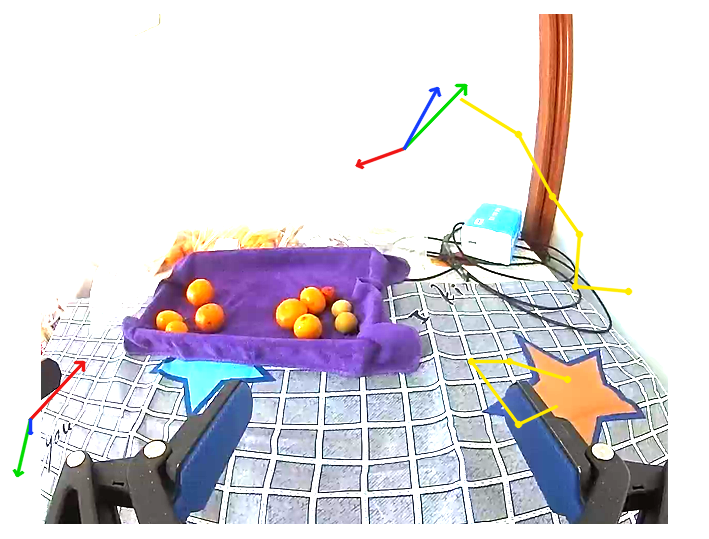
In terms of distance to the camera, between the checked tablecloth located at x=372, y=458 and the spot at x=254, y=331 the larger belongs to the spot at x=254, y=331.
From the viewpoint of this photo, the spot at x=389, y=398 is 30.0 cm away.
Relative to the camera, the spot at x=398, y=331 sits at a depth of 32.9 cm.
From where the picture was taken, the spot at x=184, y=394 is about 31.3 cm away.
